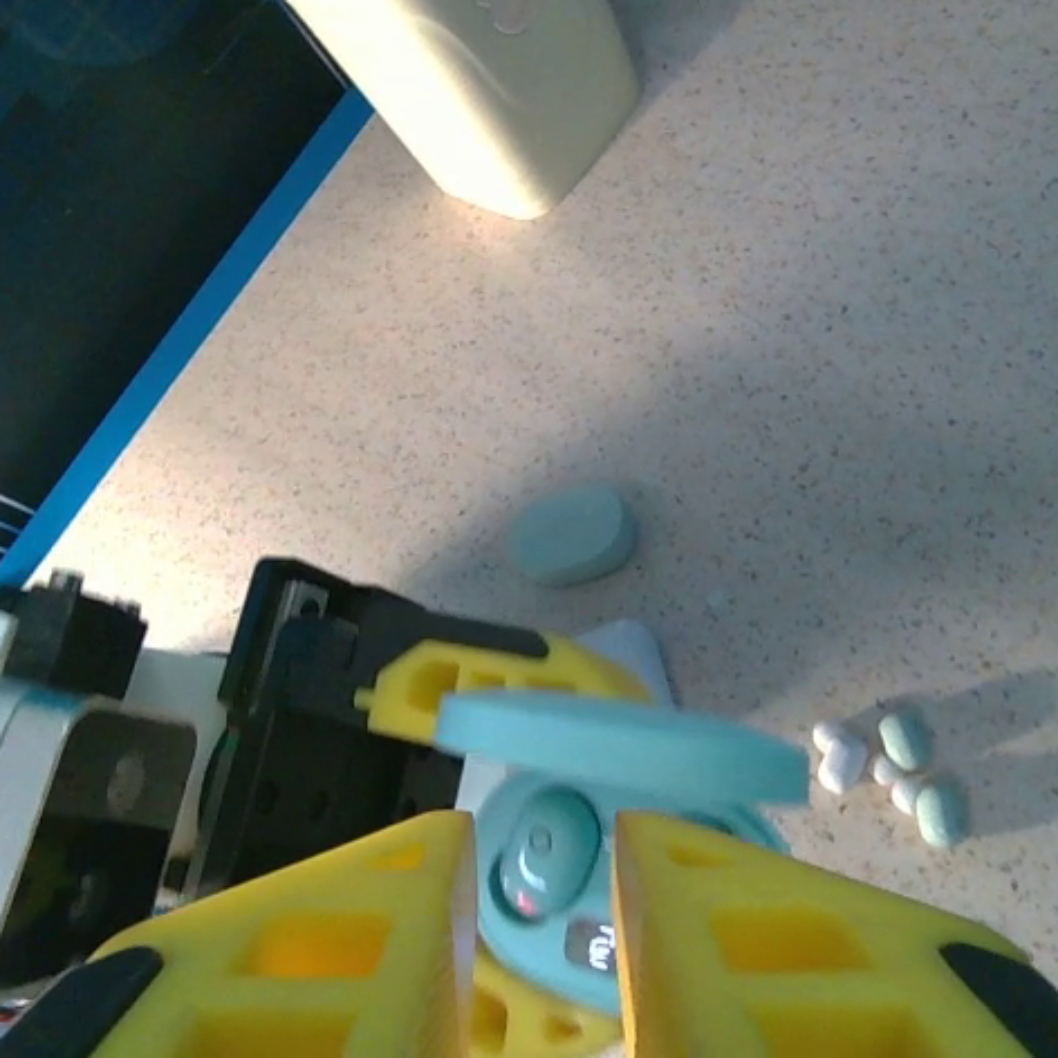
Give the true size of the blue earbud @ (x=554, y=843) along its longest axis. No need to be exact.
around 23 mm
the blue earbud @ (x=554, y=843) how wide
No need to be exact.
I'd estimate 15 mm.
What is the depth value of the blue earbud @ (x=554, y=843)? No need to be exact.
It's about 151 mm away.
